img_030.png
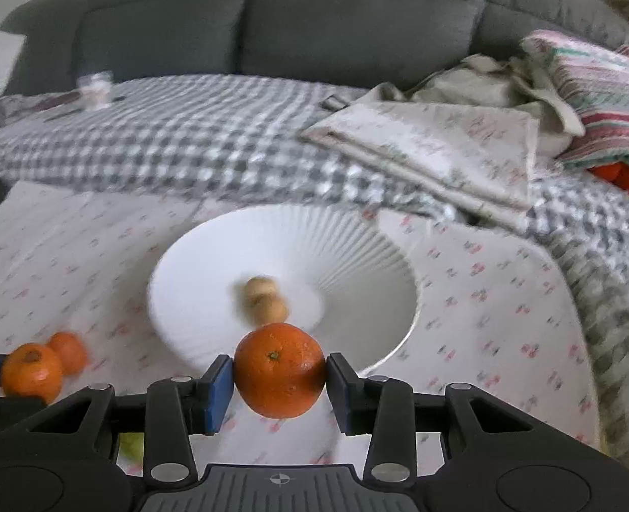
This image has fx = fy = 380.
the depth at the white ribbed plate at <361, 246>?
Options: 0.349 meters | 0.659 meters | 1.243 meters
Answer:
0.349 meters
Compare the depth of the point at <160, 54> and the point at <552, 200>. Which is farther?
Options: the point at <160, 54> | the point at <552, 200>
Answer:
the point at <160, 54>
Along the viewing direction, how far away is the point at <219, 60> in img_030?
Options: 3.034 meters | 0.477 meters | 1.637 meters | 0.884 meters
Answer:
0.884 meters
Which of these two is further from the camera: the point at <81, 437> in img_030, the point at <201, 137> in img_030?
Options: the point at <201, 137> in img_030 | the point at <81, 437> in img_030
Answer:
the point at <201, 137> in img_030
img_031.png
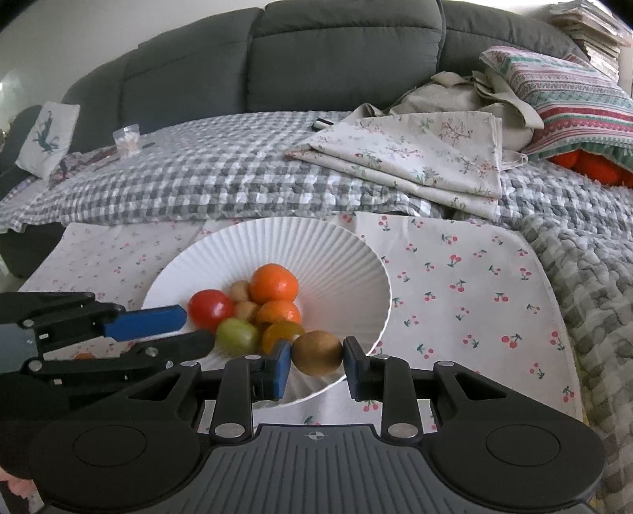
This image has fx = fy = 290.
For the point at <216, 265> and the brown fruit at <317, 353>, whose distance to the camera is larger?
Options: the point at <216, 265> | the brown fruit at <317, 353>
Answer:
the point at <216, 265>
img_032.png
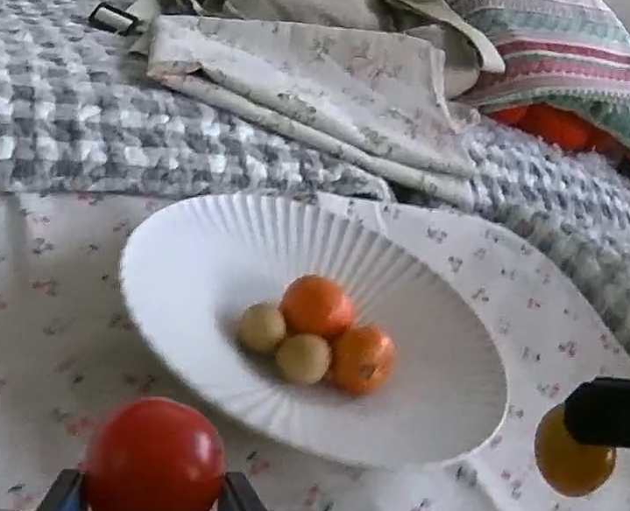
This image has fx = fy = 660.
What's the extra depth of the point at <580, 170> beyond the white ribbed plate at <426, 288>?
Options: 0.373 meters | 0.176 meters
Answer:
0.373 meters
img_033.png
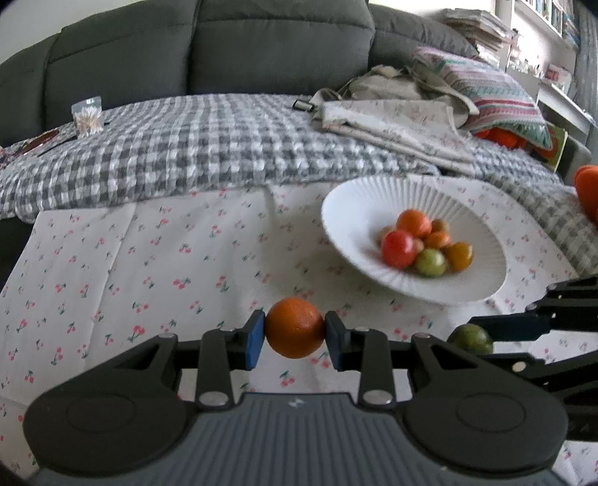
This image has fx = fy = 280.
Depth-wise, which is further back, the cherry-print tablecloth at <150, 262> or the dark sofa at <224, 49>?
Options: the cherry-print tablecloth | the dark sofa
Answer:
the dark sofa
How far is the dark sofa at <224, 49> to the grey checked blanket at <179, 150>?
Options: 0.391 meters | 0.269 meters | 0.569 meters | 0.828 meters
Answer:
0.569 meters
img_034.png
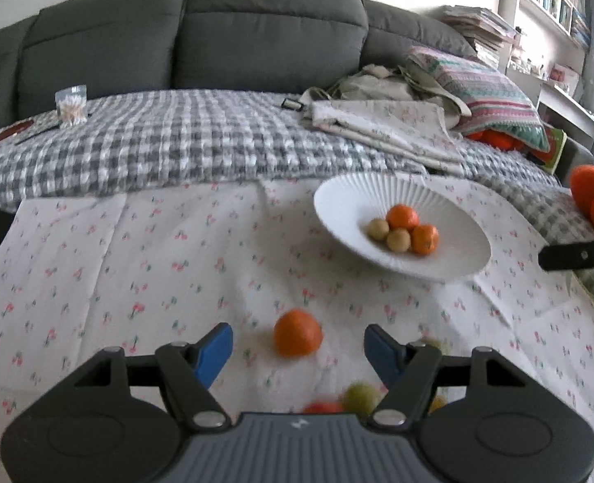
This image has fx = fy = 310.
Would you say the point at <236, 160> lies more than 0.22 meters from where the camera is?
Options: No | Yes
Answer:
Yes
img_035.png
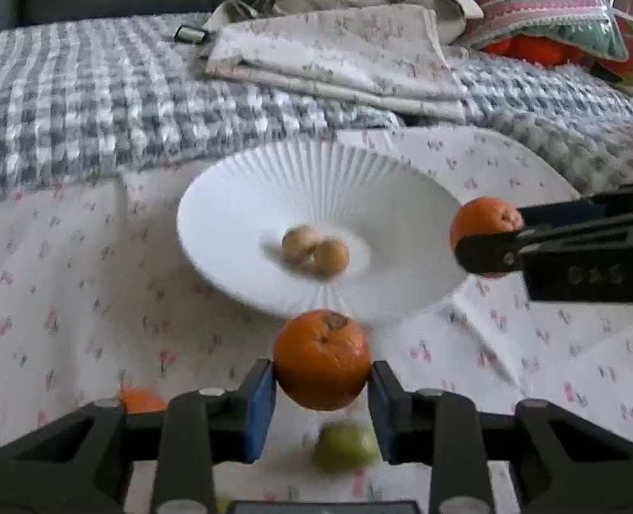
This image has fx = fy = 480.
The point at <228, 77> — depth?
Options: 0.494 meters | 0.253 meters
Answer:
0.494 meters
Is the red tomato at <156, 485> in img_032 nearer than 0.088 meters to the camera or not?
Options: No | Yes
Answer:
No
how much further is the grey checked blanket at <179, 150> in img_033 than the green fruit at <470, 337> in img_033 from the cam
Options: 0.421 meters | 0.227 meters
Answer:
0.227 meters
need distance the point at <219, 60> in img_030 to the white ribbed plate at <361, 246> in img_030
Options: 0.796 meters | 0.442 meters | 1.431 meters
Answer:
0.796 meters
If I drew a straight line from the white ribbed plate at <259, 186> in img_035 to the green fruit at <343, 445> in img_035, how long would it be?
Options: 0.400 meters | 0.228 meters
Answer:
0.228 meters
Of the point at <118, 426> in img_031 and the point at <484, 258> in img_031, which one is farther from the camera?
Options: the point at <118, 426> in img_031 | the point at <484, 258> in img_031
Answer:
the point at <484, 258> in img_031
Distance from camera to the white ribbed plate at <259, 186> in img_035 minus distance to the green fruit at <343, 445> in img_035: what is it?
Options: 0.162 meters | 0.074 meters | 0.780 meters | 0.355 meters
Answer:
0.162 meters
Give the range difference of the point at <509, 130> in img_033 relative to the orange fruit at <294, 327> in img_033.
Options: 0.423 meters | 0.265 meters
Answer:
0.423 meters
